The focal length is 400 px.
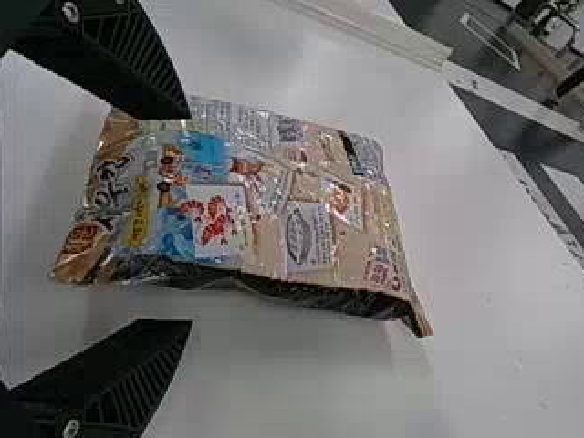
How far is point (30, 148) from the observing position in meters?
0.246

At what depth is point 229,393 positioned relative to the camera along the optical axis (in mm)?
203

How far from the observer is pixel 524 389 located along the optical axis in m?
0.284

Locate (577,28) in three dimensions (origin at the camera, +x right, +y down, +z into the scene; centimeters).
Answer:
(533.8, -358.2, 685.7)

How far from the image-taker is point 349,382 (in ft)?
0.763

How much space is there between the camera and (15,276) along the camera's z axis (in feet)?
0.648

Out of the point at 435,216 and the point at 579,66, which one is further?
the point at 579,66

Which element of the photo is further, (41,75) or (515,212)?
(515,212)

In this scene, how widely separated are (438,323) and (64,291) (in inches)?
9.58

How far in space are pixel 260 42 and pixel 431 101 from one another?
11.12 inches

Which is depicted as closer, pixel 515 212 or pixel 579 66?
pixel 515 212

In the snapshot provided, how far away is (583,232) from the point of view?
8.247ft

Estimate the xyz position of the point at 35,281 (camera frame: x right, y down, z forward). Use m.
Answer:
(-0.121, 0.030, 0.200)

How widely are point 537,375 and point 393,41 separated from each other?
563 millimetres

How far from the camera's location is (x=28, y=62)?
290 millimetres

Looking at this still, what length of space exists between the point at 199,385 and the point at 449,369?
0.172 metres

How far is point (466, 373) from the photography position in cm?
27.2

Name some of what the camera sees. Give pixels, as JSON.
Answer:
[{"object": "brown snack bag", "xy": [258, 199]}]
